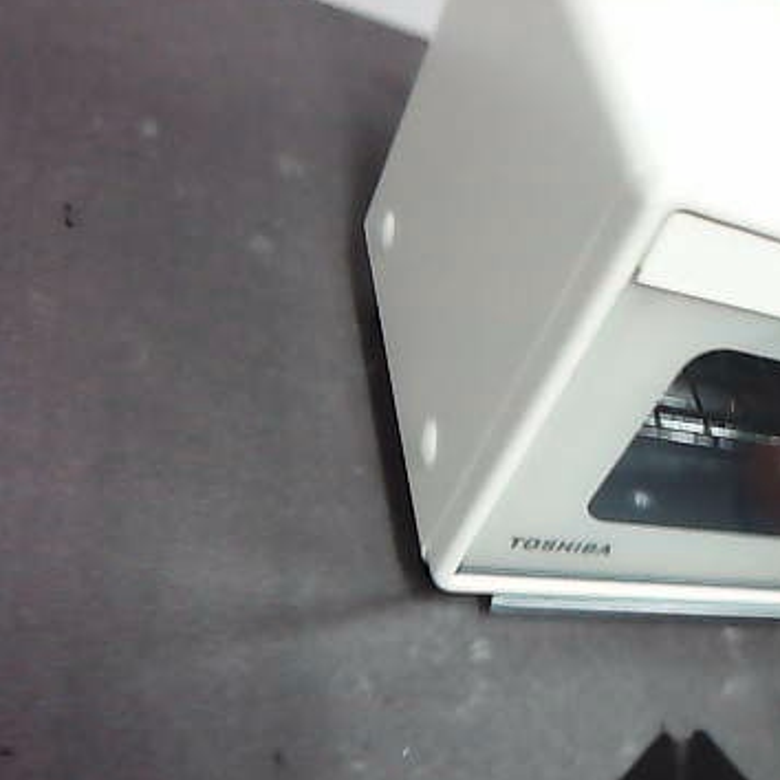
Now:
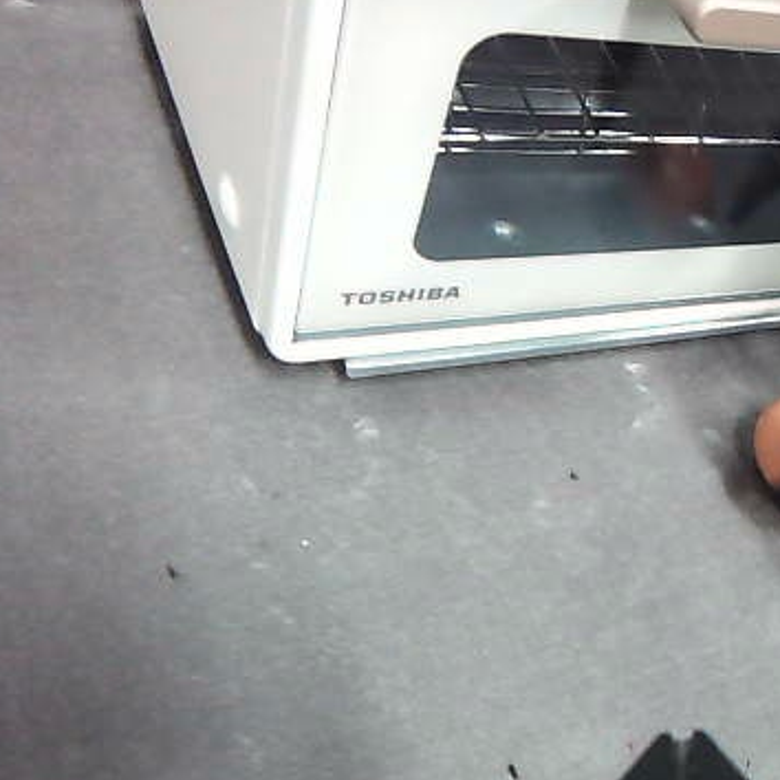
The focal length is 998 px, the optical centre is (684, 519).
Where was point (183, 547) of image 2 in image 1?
[293, 735]
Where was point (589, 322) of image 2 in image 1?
[702, 586]
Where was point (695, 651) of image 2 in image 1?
out of view
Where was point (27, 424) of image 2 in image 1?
[183, 594]
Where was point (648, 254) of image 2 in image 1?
[770, 533]
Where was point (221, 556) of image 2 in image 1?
[326, 750]
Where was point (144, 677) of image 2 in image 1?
out of view
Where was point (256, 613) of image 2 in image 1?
out of view
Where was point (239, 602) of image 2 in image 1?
out of view
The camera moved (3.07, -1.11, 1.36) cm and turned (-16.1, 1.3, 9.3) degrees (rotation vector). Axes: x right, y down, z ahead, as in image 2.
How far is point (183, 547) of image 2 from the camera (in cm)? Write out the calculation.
In image 1: (293, 735)
Lens distortion: small
Corrected for the turn = (293, 735) rotated by (16.1, -1.3, -9.3) degrees = (295, 514)
Disparity in x = 295 - 183 = 112 px
Pixels from centre = 295 - 684 = -389 px
Depth = (focal length * move right - pixels from centre * move ahead) / disparity = (998 * 3.07 - (-389) * 1.36) / 112 = (3063.86 - (-529.04)) / 112 = 3592.9 / 112 = 32.1 cm
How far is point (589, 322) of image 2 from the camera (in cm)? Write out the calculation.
In image 1: (702, 586)
Lens distortion: small
Corrected for the turn = (702, 586) rotated by (16.1, -1.3, -9.3) degrees = (667, 301)
Disparity in x = 667 - 589 = 78 px
Pixels from centre = 667 - 684 = -17 px
Depth = (focal length * move right - pixels from centre * move ahead) / disparity = (998 * 3.07 - (-17) * 1.36) / 78 = (3063.86 - (-23.12)) / 78 = 3086.98 / 78 = 39.6 cm
